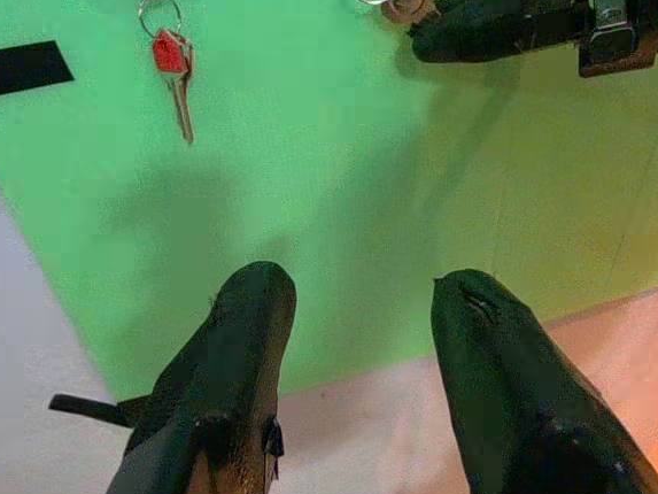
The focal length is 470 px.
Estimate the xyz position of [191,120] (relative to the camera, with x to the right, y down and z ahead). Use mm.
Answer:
(-67, -62, 227)

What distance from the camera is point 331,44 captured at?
22.6 centimetres

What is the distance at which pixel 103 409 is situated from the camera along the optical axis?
0.326 metres

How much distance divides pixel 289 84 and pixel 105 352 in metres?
0.203

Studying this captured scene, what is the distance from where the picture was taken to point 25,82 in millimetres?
198

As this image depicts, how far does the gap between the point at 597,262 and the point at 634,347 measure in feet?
0.537

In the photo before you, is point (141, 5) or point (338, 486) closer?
point (141, 5)

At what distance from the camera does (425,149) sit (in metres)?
0.274

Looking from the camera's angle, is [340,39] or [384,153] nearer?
[340,39]

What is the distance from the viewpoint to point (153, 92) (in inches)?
8.45

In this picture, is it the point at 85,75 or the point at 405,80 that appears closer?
the point at 85,75

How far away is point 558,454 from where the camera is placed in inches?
2.36

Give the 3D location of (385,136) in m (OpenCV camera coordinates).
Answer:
(0.031, -0.062, 0.263)

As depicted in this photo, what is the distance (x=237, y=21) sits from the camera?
0.208 metres

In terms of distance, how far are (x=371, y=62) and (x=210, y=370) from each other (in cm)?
20.6

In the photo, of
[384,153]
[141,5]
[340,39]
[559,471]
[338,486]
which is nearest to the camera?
[559,471]

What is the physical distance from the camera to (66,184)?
9.00 inches

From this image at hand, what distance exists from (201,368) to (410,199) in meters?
0.239

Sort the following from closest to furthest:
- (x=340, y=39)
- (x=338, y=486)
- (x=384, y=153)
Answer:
(x=340, y=39)
(x=384, y=153)
(x=338, y=486)

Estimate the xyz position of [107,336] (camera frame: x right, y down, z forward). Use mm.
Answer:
(-138, 56, 289)

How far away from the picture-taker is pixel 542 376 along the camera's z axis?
0.216ft

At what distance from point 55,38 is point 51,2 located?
0.013 m

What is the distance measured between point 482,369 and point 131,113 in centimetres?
20.2
